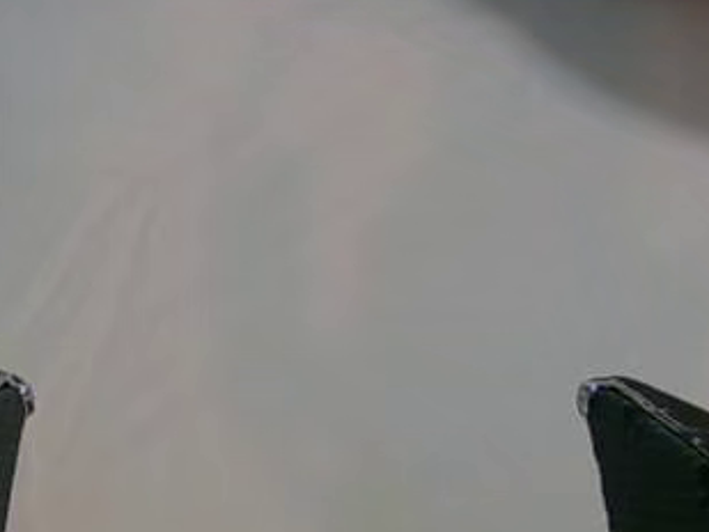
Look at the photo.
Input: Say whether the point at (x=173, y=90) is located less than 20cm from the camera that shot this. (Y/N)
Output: N
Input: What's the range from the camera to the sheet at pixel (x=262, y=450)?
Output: Depth: 20.2cm.
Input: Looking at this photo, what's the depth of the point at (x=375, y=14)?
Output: That's 31.5cm.
